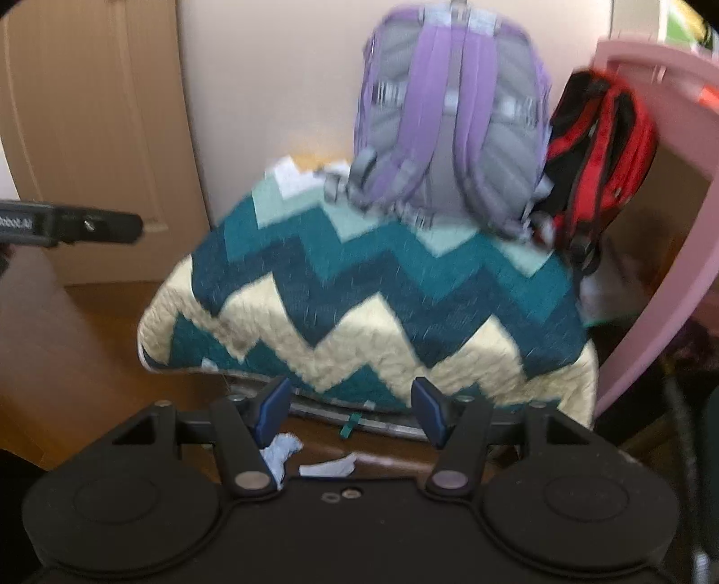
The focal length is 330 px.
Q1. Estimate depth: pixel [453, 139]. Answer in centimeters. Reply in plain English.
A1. It's about 46.0 cm away.

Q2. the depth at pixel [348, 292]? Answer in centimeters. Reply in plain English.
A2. It's about 39.8 cm away.

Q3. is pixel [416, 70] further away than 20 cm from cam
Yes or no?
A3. yes

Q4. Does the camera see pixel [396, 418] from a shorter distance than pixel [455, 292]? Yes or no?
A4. no

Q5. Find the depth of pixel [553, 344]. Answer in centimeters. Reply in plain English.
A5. 34.5 cm.

